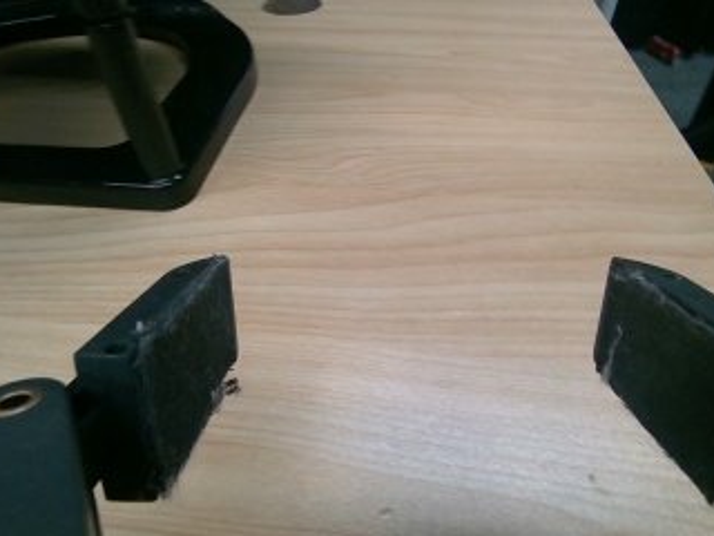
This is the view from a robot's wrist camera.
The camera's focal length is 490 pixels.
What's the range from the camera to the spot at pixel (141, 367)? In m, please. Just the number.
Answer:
0.067
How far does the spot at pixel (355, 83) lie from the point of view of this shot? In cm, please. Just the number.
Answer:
29.9
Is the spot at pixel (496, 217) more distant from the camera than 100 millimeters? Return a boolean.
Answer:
true
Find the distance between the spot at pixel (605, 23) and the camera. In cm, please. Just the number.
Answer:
36.1
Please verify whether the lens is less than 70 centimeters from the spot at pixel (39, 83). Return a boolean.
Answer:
true
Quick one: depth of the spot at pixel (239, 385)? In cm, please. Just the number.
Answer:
15.5
